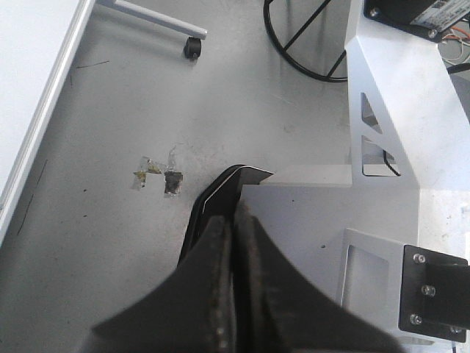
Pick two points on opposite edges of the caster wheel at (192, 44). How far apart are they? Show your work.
Physical size ≈ 6.1 cm
Edge pixels: (192, 37), (192, 58)
Apparent size = 58 - 37 = 21 px
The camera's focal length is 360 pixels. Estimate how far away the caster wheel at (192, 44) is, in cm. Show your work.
Depth = focal length · physical size / apparent size = 360 · 6.1 / 21 = 104.6 cm
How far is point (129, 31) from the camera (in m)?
1.104
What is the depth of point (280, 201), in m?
0.715
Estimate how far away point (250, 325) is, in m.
0.080
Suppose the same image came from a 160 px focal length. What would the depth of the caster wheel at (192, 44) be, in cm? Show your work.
Depth = focal length · physical size / apparent size = 160 · 6.1 / 21 = 46.5 cm
